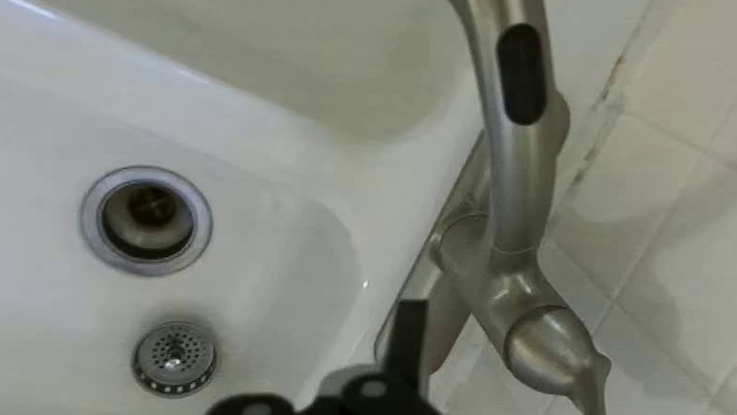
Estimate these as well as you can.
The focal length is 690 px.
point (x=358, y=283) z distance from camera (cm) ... 54.5
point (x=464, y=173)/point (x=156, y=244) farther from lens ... point (x=156, y=244)
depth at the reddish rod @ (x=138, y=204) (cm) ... not visible
